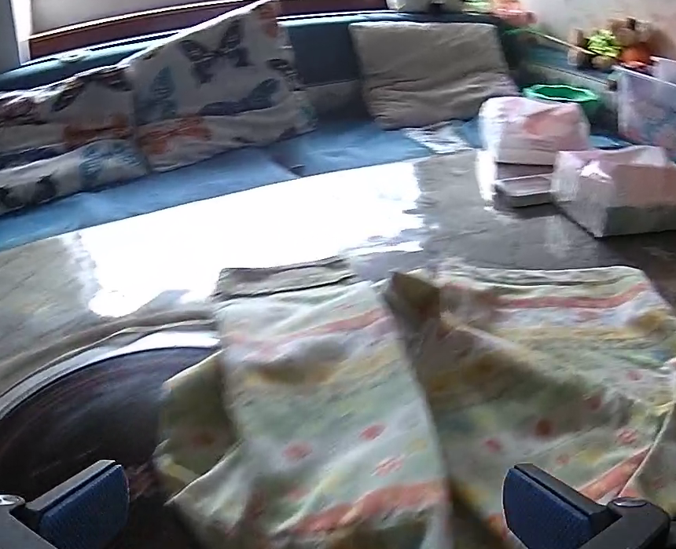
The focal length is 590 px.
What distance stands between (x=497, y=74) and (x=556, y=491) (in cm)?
219.0

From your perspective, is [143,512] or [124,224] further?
[124,224]

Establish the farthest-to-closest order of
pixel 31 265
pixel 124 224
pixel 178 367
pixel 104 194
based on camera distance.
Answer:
1. pixel 104 194
2. pixel 124 224
3. pixel 31 265
4. pixel 178 367

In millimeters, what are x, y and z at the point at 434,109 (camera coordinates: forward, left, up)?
(1943, -331, 570)

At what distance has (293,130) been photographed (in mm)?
1864

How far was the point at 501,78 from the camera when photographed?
2052 mm

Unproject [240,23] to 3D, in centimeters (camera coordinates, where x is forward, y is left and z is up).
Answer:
(177.5, 30.9, 82.5)

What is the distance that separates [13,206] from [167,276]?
1299mm

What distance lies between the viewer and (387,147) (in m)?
1.736

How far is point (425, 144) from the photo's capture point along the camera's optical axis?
1749mm

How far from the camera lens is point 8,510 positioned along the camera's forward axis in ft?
0.278

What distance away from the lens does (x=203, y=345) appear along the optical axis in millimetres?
370

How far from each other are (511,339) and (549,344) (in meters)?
0.024

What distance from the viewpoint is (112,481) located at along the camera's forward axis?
0.398 ft

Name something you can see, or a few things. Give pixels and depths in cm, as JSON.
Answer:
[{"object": "dark round inset", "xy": [62, 426], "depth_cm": 30.4}]

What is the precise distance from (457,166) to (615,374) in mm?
361

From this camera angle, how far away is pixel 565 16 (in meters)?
2.133

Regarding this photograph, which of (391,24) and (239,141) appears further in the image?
(391,24)
